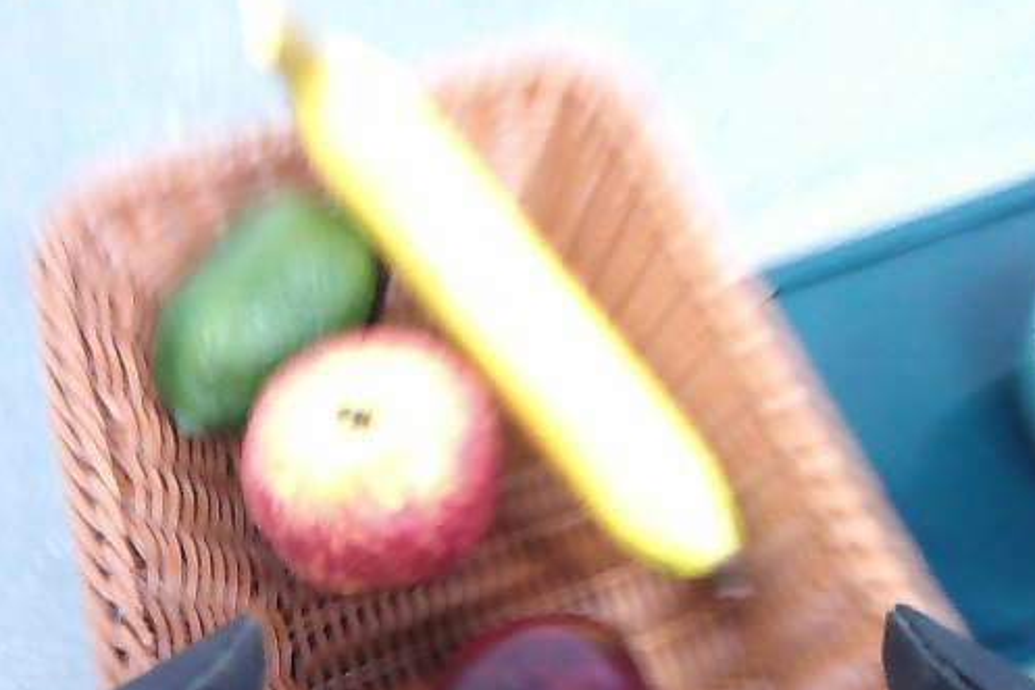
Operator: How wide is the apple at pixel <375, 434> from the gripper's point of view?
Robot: 6.9 cm
